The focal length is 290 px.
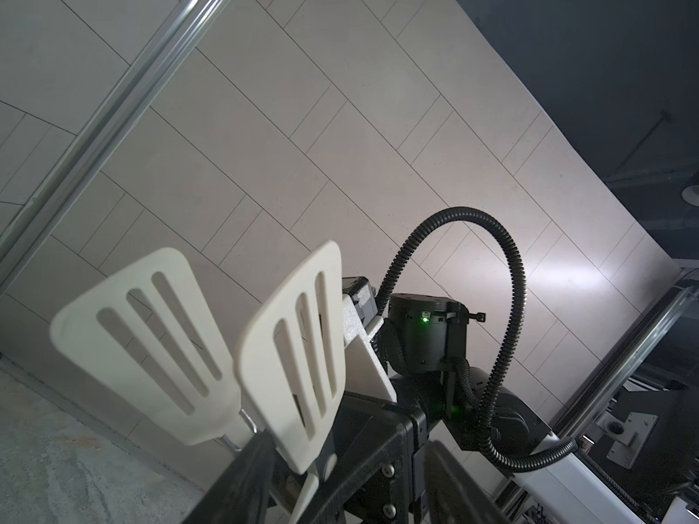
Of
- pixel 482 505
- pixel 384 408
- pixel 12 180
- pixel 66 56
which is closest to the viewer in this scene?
pixel 482 505

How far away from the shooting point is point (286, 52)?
1.724 ft

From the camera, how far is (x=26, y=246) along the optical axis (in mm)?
481

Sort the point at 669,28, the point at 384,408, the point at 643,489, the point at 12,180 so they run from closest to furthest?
the point at 384,408
the point at 12,180
the point at 643,489
the point at 669,28

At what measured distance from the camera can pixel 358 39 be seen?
1.772 feet

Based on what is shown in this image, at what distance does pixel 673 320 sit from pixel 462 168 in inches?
21.79

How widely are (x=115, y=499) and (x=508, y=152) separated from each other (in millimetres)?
854

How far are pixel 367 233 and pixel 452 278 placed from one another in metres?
0.20

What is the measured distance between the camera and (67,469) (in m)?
0.39

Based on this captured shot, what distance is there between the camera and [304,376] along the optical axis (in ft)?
0.34

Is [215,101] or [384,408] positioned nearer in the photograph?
[384,408]

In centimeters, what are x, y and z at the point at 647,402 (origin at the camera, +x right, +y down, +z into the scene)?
(62.4, 27.5, 59.8)

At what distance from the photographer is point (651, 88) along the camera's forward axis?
2001mm

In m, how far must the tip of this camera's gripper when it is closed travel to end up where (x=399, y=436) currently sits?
0.09

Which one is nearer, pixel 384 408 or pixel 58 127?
pixel 384 408

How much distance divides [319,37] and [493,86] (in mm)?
337

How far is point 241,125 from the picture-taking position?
524mm

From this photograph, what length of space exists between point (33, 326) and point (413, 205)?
0.70 m

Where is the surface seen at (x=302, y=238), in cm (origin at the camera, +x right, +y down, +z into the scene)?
(-9.0, -3.9, 55.2)

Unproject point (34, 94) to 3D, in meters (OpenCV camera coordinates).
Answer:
(-0.397, -0.197, 0.379)

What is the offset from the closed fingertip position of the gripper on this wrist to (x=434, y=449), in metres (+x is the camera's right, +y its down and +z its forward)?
(0.026, -0.005, -0.009)

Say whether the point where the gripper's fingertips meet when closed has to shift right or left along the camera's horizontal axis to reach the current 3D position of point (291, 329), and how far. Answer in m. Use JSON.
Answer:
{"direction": "left", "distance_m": 0.017}

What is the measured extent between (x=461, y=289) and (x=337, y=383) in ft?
1.73

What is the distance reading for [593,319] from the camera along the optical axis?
2.096 ft

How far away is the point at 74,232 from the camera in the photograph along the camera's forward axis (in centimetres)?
49.8

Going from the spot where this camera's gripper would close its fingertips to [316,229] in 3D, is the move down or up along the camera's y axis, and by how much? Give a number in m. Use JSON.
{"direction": "up", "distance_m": 0.110}

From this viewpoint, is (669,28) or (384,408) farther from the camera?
(669,28)
